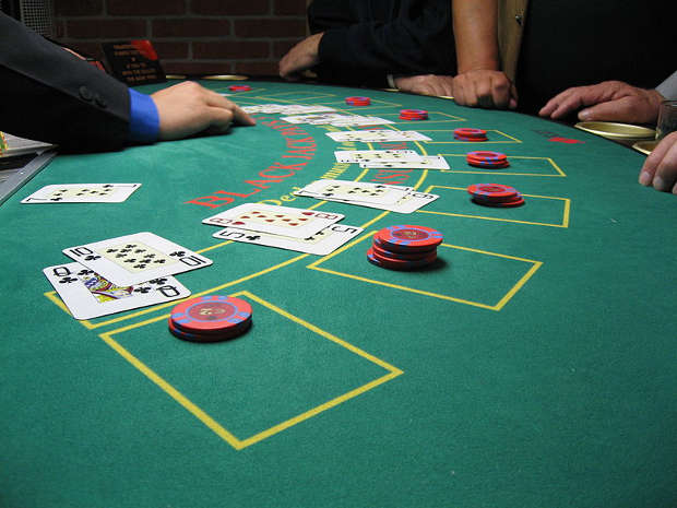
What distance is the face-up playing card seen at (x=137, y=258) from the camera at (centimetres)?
51.7
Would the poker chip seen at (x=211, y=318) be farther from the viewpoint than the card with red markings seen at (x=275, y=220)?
Nope
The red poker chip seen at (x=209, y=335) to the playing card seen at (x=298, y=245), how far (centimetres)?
12.3
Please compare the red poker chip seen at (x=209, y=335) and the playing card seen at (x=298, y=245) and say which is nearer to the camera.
red poker chip
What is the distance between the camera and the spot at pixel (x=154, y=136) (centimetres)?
81.8
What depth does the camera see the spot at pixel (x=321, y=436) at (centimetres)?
37.5
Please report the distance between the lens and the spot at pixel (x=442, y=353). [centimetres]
42.8
